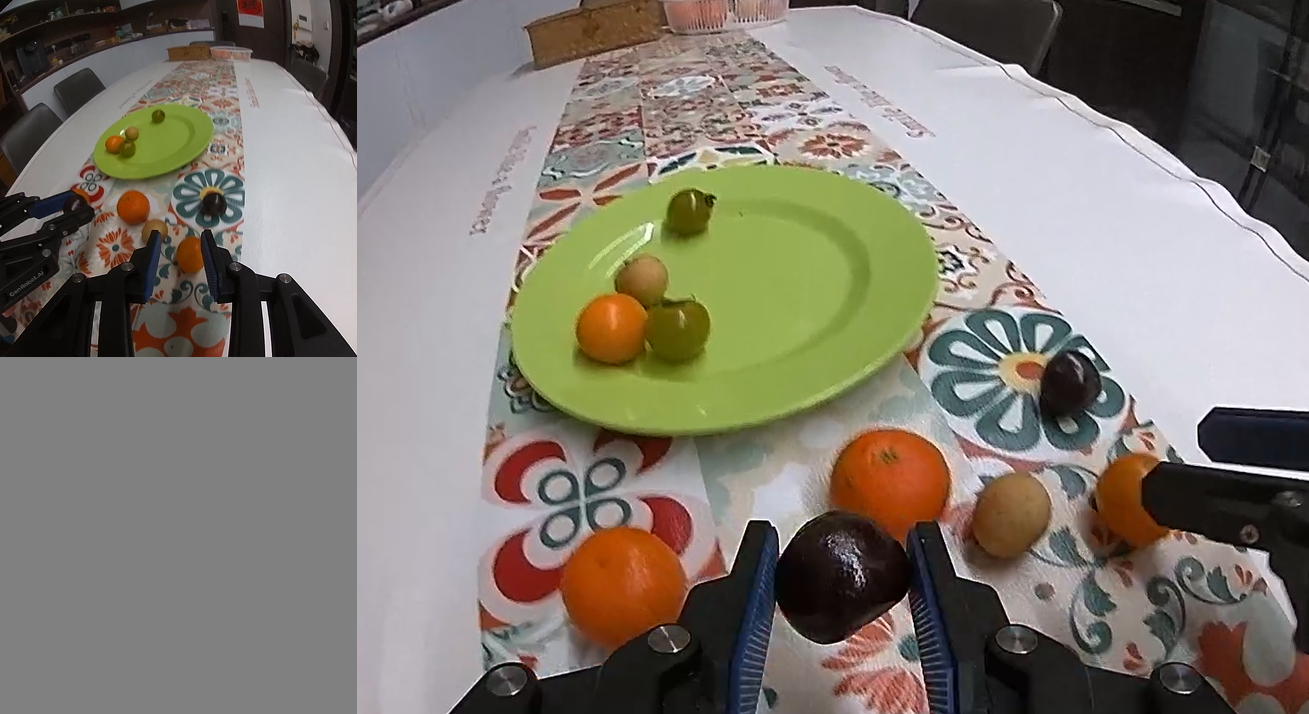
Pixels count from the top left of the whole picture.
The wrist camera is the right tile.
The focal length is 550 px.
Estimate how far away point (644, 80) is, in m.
0.604
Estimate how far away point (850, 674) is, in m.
0.155
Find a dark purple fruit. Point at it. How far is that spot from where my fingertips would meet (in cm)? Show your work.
Where the fingertips would meet: at (840, 541), depth ≈ 13.1 cm
Dark purple fruit: at (841, 577), depth ≈ 10.6 cm
Ahead = object depth - fingertip depth = 10.6 - 13.1 = -2.5 cm
Right of the fingertips ≈ 0.0 cm
Down from the fingertips ≈ 0.1 cm
Straight-line distance = √(ahead² + right² + down²) = √((-2.5)² + 0.0² + 0.1²) = 2.5 cm
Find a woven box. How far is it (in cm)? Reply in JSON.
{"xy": [595, 30], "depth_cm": 76.6}
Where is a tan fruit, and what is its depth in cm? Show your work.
Location: (1011, 512)
Edge pixels: (978, 547), (1041, 483)
Size in the image = √((1041 - 978)² + (547 - 483)²) = 90 px
Real size ≈ 3.0 cm
Depth = focal length · real size / size in the image = 550 · 3.0 / 90 = 18.3 cm
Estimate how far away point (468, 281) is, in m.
0.303
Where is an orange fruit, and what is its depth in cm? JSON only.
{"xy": [612, 327], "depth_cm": 21.8}
